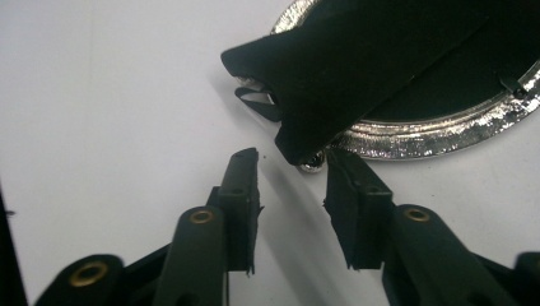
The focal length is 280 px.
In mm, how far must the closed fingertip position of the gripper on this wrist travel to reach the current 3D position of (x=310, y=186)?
16

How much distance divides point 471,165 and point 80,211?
0.177 m

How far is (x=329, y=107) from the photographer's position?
0.388 ft

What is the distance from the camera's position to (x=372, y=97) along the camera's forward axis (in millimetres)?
120

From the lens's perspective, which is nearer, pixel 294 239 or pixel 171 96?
pixel 294 239

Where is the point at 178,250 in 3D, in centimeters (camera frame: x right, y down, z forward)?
(-1.8, 2.0, 5.5)

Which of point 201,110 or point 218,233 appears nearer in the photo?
point 218,233

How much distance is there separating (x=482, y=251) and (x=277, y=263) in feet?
0.269

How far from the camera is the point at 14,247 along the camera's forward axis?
0.118 meters

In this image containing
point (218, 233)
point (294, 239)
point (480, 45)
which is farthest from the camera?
point (480, 45)

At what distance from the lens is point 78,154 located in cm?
13.4

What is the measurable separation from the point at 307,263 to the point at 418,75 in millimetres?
99

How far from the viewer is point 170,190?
125 millimetres

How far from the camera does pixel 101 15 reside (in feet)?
0.564

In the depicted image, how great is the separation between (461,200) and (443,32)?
8.2 cm

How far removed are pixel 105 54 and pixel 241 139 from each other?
10.0 centimetres

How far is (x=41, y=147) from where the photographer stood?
13.6cm

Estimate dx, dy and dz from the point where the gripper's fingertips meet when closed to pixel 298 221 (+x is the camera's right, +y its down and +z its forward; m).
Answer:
(0.003, 0.022, 0.005)

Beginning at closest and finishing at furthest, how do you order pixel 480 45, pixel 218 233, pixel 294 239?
pixel 218 233
pixel 294 239
pixel 480 45

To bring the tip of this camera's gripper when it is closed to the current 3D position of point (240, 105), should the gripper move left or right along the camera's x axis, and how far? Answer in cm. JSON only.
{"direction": "left", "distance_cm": 2.4}

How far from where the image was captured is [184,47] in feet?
0.520

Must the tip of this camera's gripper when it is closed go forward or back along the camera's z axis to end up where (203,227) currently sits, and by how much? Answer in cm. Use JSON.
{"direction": "back", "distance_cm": 5.0}

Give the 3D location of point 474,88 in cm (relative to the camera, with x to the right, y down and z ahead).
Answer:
(9.7, -3.0, 13.0)

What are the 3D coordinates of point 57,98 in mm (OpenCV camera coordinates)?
(-114, -29, 148)

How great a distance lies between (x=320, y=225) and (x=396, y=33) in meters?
0.099

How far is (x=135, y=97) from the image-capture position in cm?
14.6

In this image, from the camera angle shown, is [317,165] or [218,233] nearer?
[218,233]
